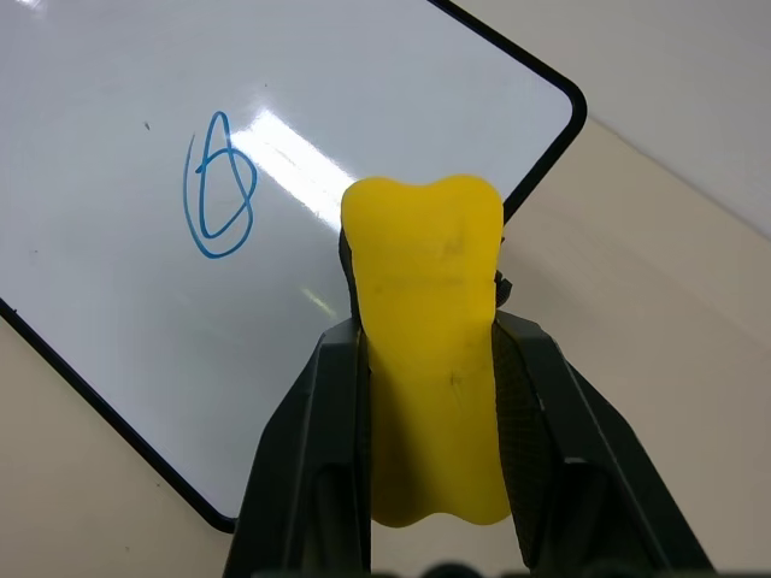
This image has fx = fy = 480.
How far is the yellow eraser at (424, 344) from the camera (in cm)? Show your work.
True size ~ 6.5 cm
Opposite edges: (420, 184), (430, 514)
Size in pixels = sqrt((430 - 420)**2 + (514 - 184)**2) = 330 px
Depth = focal length * true size / size in pixels = 480 * 6.5 / 330 = 9.5 cm
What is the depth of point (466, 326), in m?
0.091
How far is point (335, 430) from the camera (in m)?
0.065
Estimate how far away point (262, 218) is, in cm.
15.5
